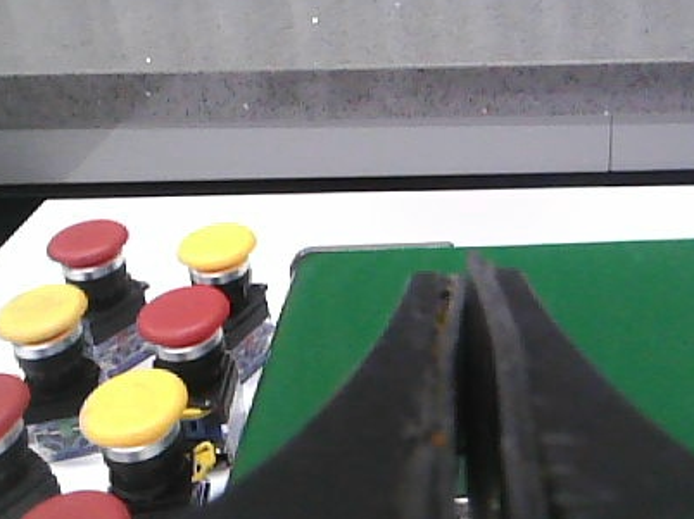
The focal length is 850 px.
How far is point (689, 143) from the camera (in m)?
0.611
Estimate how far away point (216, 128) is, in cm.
60.7
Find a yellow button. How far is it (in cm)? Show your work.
Pixel: (135, 407)
Edges: (82, 408), (183, 408)
Size in pixels = 183 - 82 = 101 px
Real size: about 3.7 cm
Distance from the camera = focal length * real size / size in pixels = 850 * 3.7 / 101 = 31.1 cm
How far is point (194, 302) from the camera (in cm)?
37.5
